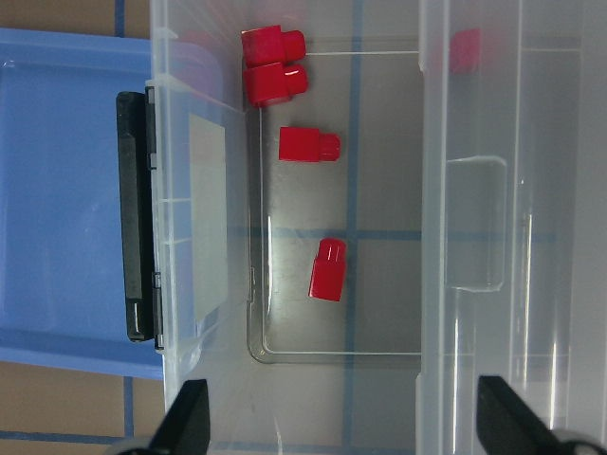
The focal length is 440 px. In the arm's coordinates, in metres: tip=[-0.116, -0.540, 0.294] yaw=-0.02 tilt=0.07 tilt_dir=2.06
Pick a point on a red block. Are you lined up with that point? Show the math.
Red block: pixel (329, 263)
Going straight down, the gripper lands at: (330, 275)
Error right in the image ≈ -0.001 m
Error up in the image ≈ 0.011 m
Image right, in the arm's axes = (cos(yaw), sin(yaw)) = (cos(-0.02), sin(-0.02)) = (1.000, -0.020)
Image up, in the arm's axes = (-sin(yaw), cos(yaw)) = (0.020, 1.000)
Move = error right × image right + error up × image up = -0.001 × (1.000, -0.020) + 0.011 × (0.020, 1.000) = (-0.001, 0.011) m
Target = tip + move = (-0.116, -0.540) + (-0.001, 0.011) = (-0.117, -0.529) m
Distance to move = √((-0.001)² + 0.011²) = 0.011 m
Lined up (within 0.02 m)? 0.011 < 0.02, so yes
